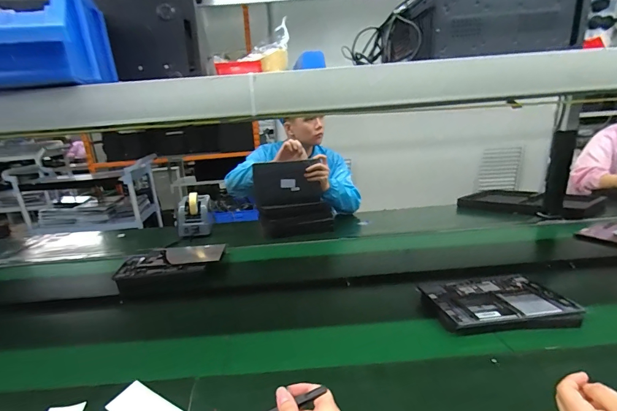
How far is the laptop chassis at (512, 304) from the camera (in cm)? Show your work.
Endpoints: (426, 312), (575, 302)
Actual size: about 30.9 cm
Size in pixels = sqrt((575 - 426)^2 + (312 - 302)^2) = 149 px
Focal length: about 350 px
Depth = focal length * actual size / size in pixels = 350 * 30.9 / 149 = 72.6 cm
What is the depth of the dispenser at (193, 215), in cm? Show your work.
Endpoints: (195, 192), (195, 238)
Actual size: about 18.2 cm
Size in pixels = 238 - 192 = 46 px
Depth = focal length * actual size / size in pixels = 350 * 18.2 / 46 = 138.5 cm
